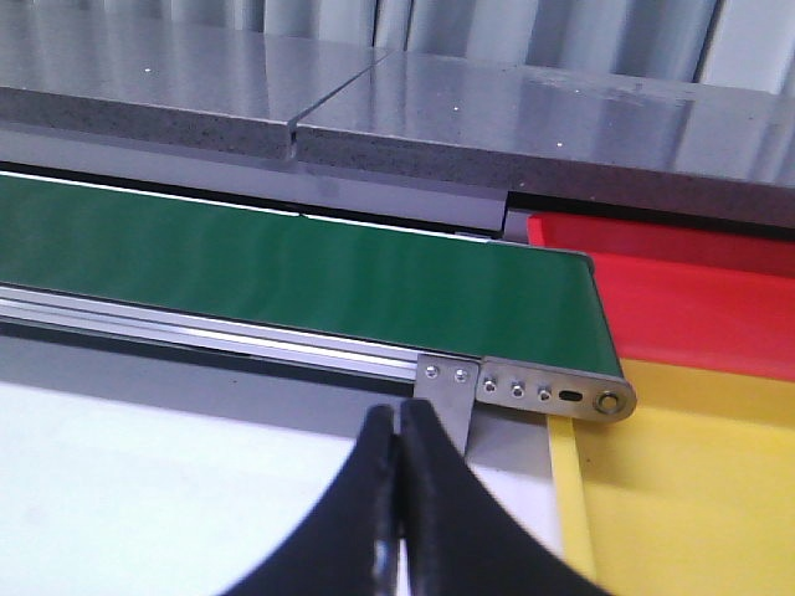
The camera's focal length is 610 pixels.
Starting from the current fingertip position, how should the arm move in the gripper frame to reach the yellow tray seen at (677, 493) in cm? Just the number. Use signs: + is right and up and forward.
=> (15.2, -15.7, 18.1)
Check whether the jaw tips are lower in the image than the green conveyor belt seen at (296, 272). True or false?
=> true
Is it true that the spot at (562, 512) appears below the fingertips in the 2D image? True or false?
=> true
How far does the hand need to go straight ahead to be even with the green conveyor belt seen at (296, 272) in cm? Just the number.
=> 26.9
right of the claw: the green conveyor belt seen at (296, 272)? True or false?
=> false
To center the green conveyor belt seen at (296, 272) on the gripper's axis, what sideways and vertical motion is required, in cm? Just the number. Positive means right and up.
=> (-6.7, -5.9)
